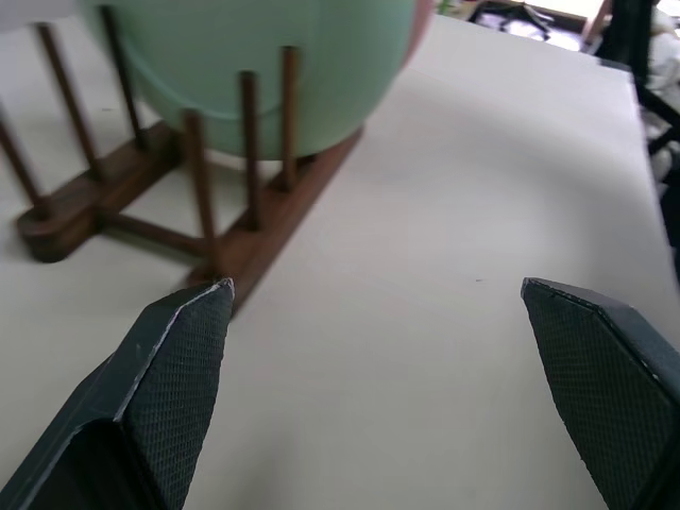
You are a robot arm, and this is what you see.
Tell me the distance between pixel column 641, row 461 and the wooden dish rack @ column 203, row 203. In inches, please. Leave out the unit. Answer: 6
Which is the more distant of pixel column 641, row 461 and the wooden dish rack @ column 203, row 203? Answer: wooden dish rack @ column 203, row 203
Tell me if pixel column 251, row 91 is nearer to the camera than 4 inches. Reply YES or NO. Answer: NO
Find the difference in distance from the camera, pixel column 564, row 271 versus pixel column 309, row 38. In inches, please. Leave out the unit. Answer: 2
